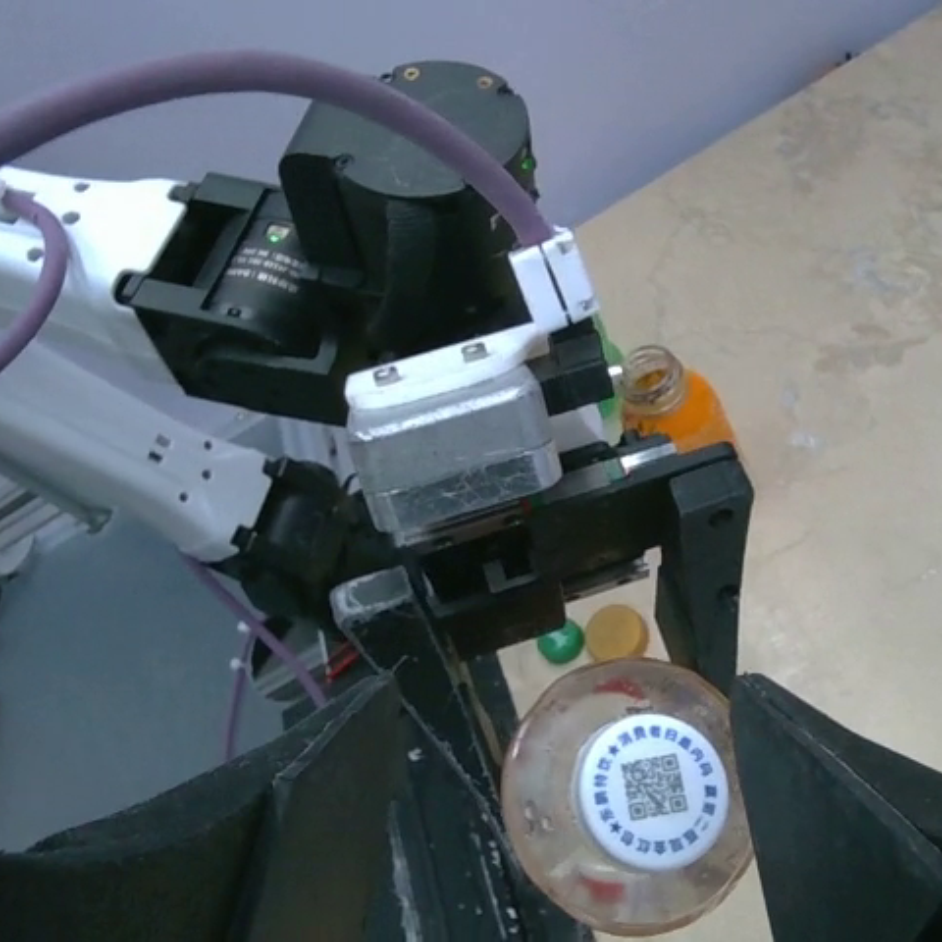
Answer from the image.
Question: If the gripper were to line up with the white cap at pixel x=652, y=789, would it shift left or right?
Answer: Right

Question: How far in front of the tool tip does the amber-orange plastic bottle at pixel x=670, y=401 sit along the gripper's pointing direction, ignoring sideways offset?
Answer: Approx. 32 cm

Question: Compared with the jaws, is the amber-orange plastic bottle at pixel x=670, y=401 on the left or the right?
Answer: Right

